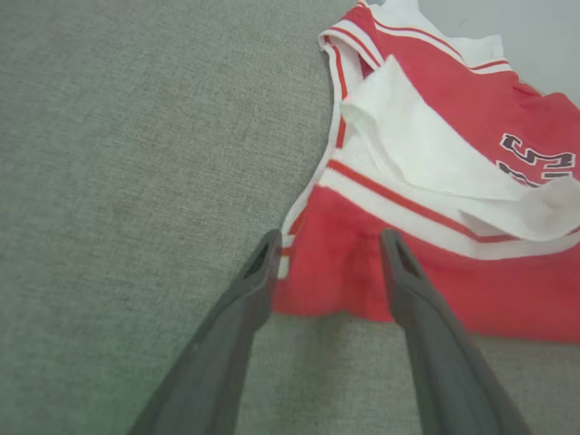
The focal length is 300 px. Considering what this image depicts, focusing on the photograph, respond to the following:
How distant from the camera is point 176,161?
0.413 feet

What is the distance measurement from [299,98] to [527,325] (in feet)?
0.56

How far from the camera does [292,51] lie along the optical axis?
183mm

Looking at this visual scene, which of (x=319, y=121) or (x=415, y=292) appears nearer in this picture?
(x=415, y=292)

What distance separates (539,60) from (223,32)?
2.218 feet

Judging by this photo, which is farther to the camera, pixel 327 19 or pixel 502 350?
pixel 327 19

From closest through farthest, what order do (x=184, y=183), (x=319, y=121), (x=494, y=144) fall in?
(x=184, y=183) < (x=319, y=121) < (x=494, y=144)

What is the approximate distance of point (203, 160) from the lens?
129 millimetres

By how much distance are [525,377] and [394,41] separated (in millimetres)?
238

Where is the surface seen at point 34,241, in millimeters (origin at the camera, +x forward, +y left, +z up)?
(102, 82, -8)

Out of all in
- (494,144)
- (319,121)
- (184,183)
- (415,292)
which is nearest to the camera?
(415,292)

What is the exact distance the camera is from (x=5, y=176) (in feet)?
0.35

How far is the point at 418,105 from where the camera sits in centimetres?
14.4

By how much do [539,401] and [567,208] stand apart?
10.0 cm

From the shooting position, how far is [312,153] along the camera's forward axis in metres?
0.15

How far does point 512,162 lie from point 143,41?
0.787 feet

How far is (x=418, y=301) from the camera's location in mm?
73

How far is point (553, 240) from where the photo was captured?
0.11m

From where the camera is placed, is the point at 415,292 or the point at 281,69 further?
the point at 281,69

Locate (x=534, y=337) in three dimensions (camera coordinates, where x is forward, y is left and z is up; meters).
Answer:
(0.135, -0.130, -0.064)

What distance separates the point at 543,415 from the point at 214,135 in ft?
0.70

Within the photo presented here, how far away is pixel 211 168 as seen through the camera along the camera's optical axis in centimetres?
12.9

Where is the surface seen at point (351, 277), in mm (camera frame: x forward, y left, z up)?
(118, -26, -25)
